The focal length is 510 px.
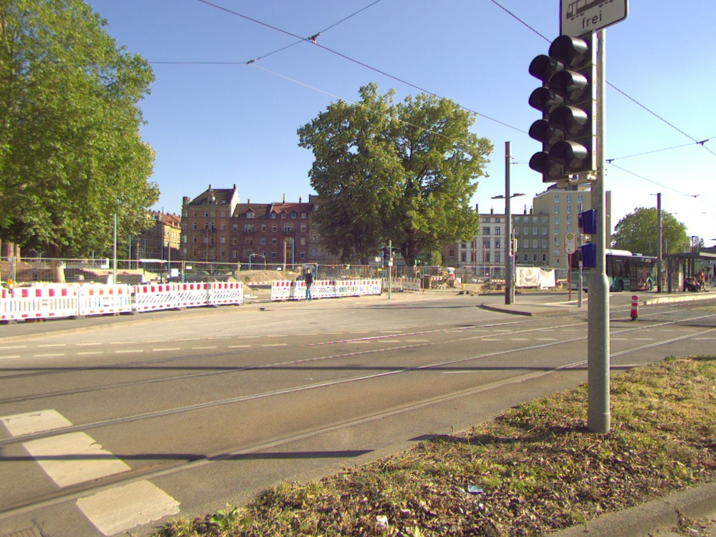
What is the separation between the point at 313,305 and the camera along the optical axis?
72.3 feet

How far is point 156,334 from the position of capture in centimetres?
1154

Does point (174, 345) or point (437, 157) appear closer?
point (174, 345)

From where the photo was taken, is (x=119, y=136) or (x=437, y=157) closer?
(x=119, y=136)

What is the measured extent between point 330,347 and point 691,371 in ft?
18.0

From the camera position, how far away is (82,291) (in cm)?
1700

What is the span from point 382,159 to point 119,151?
84.3ft

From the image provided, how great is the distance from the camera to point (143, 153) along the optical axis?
35799 mm

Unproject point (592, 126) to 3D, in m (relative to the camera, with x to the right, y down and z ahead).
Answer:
(1.94, -1.13, 4.35)

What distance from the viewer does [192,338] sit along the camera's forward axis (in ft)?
35.9

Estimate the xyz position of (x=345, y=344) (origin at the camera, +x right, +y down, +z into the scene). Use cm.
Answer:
(-26, 142, 1002)

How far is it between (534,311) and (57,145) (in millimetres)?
27348

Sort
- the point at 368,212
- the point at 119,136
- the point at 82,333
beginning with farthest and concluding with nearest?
the point at 368,212, the point at 119,136, the point at 82,333

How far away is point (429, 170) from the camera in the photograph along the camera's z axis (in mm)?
60606

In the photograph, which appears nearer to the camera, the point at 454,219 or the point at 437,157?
the point at 437,157

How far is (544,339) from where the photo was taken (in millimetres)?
11426

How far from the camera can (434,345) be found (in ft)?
32.7

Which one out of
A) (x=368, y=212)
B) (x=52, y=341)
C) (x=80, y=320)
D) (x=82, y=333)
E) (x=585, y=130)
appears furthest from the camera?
(x=368, y=212)

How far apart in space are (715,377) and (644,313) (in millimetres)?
13167

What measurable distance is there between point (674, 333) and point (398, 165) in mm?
40190

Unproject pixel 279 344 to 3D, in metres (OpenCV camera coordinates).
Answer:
(-1.54, 1.42, 9.90)

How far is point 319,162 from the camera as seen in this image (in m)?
57.5

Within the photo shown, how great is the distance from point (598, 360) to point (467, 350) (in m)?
2.17
